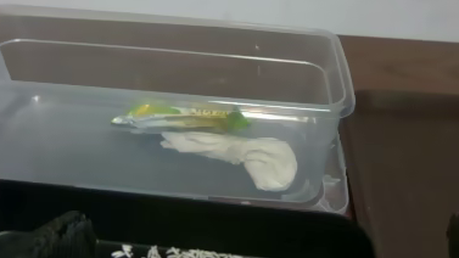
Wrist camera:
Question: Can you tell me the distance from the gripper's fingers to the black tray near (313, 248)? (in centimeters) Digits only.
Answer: 18.9

